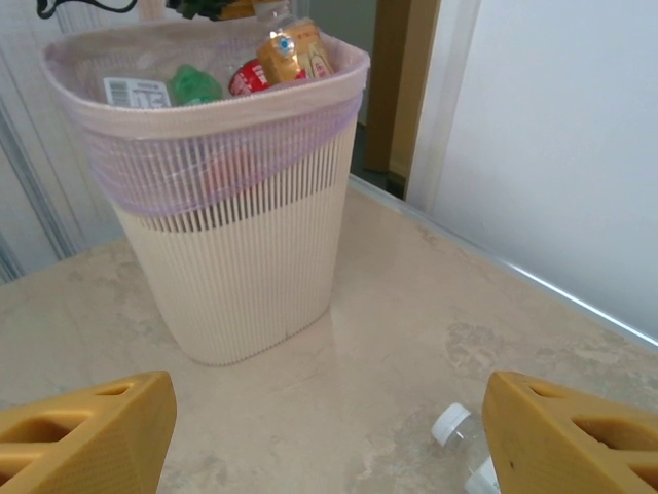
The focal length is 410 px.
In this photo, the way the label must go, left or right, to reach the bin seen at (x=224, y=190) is right.
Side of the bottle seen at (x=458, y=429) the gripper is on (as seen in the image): left
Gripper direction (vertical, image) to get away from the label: down.
